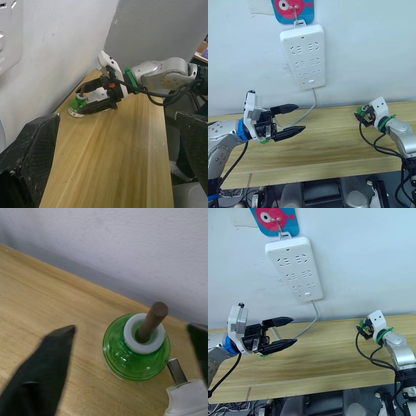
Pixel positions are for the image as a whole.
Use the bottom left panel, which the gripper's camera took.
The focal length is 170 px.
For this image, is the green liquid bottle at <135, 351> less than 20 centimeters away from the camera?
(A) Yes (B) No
A
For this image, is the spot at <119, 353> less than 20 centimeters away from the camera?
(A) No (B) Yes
B
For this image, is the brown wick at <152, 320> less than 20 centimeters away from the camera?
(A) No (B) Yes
B
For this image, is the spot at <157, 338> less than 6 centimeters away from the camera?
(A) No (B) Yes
A
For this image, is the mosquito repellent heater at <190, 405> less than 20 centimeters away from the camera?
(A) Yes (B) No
A
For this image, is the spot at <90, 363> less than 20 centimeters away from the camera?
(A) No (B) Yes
B
